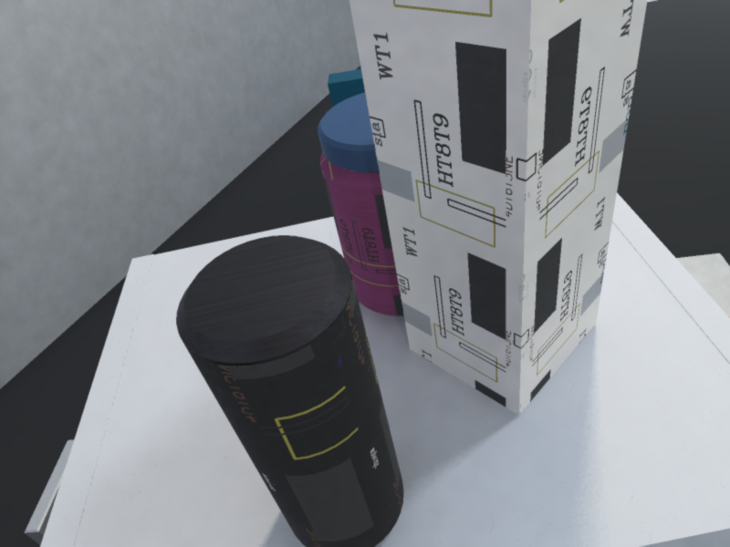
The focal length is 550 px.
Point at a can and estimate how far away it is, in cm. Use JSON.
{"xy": [297, 385], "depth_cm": 15.1}
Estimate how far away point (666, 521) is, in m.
0.22
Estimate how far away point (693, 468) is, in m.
0.23
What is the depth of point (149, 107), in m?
2.76
